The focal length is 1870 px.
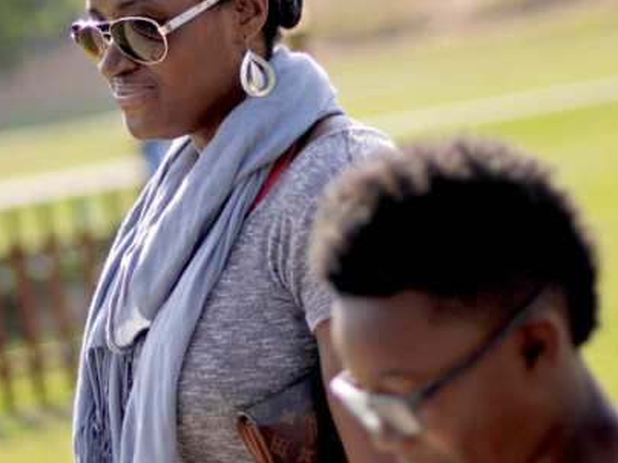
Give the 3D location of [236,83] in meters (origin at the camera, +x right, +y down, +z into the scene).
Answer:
(-0.11, -0.22, 2.85)

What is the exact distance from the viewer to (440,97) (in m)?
38.6

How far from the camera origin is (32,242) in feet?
82.2

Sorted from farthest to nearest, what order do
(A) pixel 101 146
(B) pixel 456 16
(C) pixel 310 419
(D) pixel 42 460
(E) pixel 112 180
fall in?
(B) pixel 456 16, (A) pixel 101 146, (E) pixel 112 180, (D) pixel 42 460, (C) pixel 310 419

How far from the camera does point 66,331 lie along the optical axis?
1388cm

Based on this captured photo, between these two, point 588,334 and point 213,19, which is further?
point 213,19

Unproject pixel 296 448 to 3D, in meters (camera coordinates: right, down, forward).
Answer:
(-0.02, 0.30, 2.56)

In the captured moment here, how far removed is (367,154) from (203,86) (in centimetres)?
32

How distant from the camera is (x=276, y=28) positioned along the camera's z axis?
9.51 feet

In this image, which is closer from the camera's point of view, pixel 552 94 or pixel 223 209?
pixel 223 209

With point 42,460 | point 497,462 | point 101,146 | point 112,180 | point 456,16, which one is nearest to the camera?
point 497,462

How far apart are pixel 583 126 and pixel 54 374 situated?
44.1 ft

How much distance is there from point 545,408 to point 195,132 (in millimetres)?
1166

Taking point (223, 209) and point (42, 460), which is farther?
point (42, 460)

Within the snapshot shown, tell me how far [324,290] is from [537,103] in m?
29.3

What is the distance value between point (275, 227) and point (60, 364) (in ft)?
38.9

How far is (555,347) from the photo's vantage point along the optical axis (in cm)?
184

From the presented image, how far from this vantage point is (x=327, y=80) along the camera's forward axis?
2783 mm

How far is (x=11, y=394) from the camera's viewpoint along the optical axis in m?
13.6

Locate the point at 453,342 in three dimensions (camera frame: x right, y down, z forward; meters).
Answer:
(0.14, 0.11, 1.83)

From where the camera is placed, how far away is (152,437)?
2694 millimetres

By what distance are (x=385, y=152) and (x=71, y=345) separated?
12.2 meters

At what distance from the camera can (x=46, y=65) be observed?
75442mm
